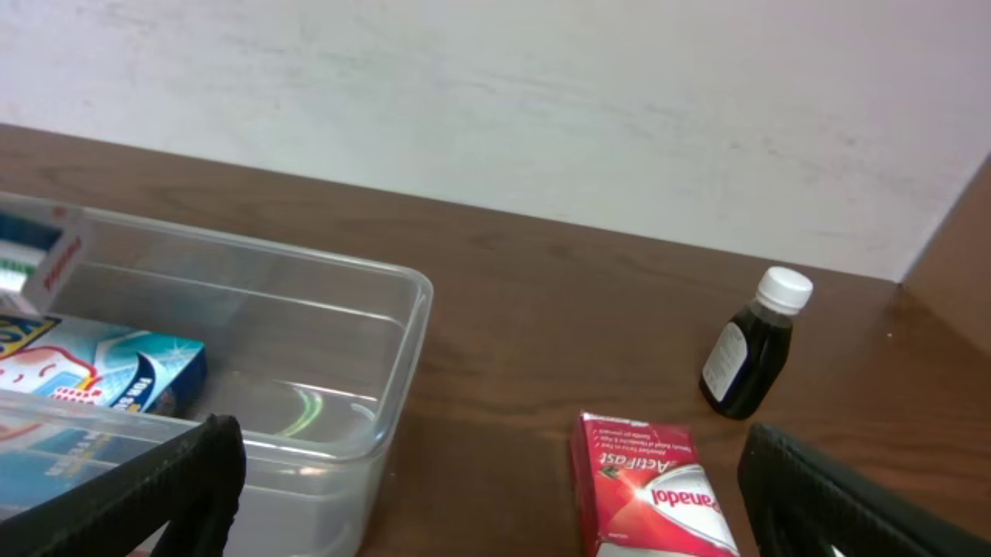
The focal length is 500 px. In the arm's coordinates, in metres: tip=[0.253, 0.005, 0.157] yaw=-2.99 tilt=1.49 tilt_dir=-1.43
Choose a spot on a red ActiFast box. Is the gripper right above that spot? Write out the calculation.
Red ActiFast box: at (648, 508)
Going straight down, the gripper lands: below the image
Gap right in the image ≈ 0.095 m
Gap up in the image ≈ 0.096 m
Image right, in the arm's axes = (cos(yaw), sin(yaw)) = (cos(-2.99), sin(-2.99)) = (-0.989, -0.151)
Image up, in the arm's axes = (-sin(yaw), cos(yaw)) = (0.151, -0.989)
Move = gap right × image right + gap up × image up = 0.095 × (-0.989, -0.151) + 0.096 × (0.151, -0.989) = (-0.079, -0.109) m
Target = tip + move = (0.253, 0.005) + (-0.079, -0.109) = (0.174, -0.104) m
Length of the move = √((-0.079)² + (-0.109)²) = 0.135 m
Lined up (within 0.02 m)? 0.135 ≥ 0.02, so no
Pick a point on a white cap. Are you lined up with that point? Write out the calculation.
White cap: at (785, 287)
Going straight down, the gripper lands: below the image
Gap right in the image ≈ 0.200 m
Gap up in the image ≈ 0.218 m
Image right, in the arm's axes = (cos(yaw), sin(yaw)) = (cos(-2.99), sin(-2.99)) = (-0.989, -0.151)
Image up, in the arm's axes = (-sin(yaw), cos(yaw)) = (0.151, -0.989)
Move = gap right × image right + gap up × image up = 0.200 × (-0.989, -0.151) + 0.218 × (0.151, -0.989) = (-0.165, -0.246) m
Target = tip + move = (0.253, 0.005) + (-0.165, -0.246) = (0.088, -0.241) m
Length of the move = √((-0.165)² + (-0.246)²) = 0.296 m
Lined up (within 0.02 m)? 0.296 ≥ 0.02, so no
